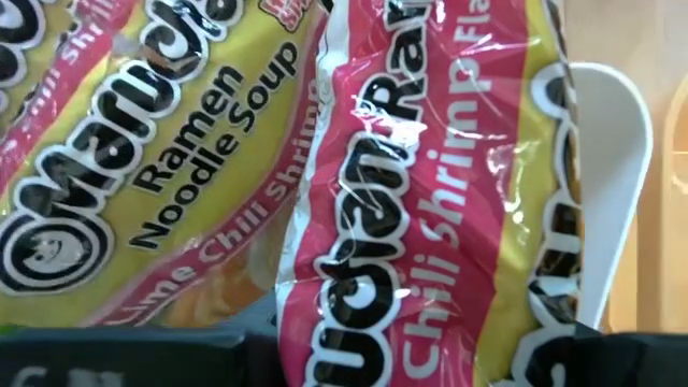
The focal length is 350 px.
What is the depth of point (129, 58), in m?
0.082
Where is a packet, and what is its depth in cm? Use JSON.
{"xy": [431, 261], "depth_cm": 6.0}
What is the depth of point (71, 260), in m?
0.085
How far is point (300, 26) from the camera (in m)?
0.094
